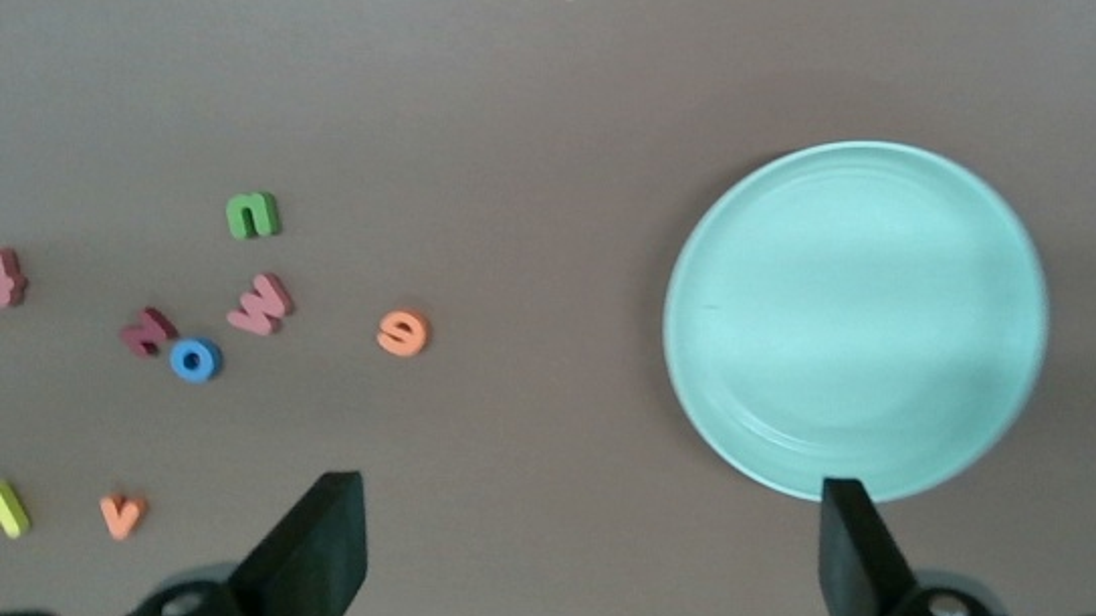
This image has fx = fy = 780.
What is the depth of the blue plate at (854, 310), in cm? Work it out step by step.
Actual size ≈ 20.0 cm
Edge pixels: (665, 321), (1046, 321)
Size in pixels = 1046 - 665 = 381 px
Depth = focal length * actual size / size in pixels = 780 * 20.0 / 381 = 40.9 cm
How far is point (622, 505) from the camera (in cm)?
46.2
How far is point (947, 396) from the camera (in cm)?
43.4
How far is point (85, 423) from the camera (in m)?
0.467
